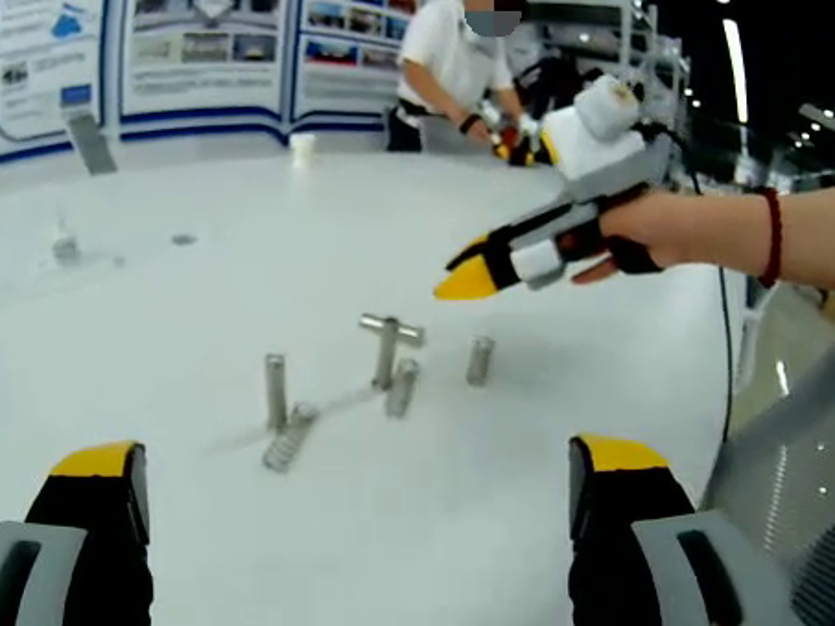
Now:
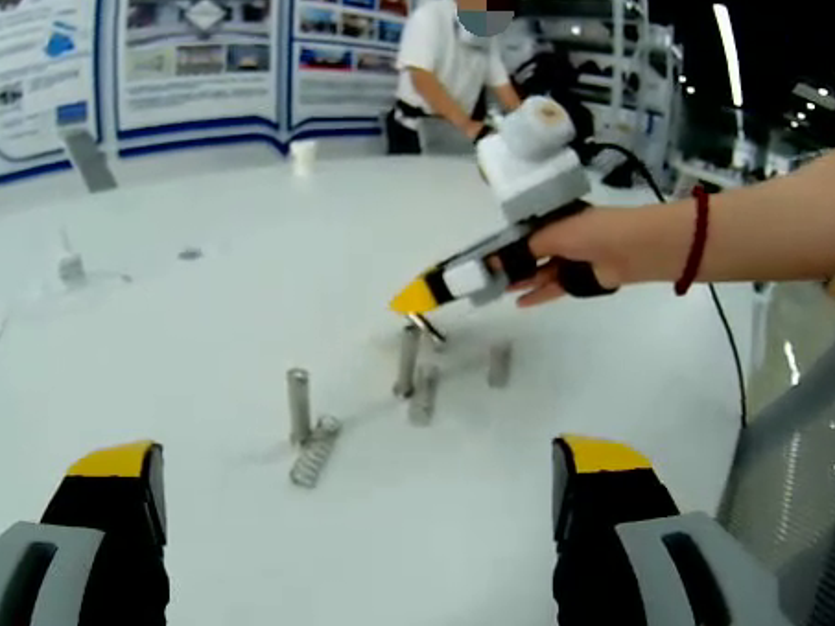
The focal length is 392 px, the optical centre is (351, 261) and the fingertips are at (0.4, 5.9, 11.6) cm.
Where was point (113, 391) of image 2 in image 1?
[98, 372]
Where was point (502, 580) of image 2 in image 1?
[487, 581]
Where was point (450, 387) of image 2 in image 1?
[428, 382]
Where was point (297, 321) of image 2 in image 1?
[282, 309]
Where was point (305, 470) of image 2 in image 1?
[279, 455]
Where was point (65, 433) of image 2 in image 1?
[49, 413]
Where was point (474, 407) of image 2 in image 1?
[452, 404]
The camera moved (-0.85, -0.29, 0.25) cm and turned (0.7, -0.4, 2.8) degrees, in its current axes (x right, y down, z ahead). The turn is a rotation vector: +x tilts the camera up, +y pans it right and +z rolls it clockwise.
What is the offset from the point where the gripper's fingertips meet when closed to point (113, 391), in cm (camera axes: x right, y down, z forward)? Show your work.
Match in image 1: (98, 372)
Lens distortion: too large to triangulate
Depth by eye: about 25.6 cm
Right of the camera: about -18.9 cm
Down from the camera: about 10.3 cm
Offset = (right, down, depth) - fingertips = (-18.9, 10.3, 25.6) - (0.4, 5.9, 11.6) = (-19.3, 4.4, 14.0) cm
Between the fingers? no
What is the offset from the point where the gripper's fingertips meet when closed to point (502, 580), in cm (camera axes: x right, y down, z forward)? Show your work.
Match in image 1: (487, 581)
Lens distortion: too large to triangulate
Depth by eye: about 13.6 cm
Right of the camera: about 7.6 cm
Down from the camera: about 16.1 cm
Offset = (right, down, depth) - fingertips = (7.6, 16.1, 13.6) - (0.4, 5.9, 11.6) = (7.2, 10.2, 2.0) cm
Between the fingers? no
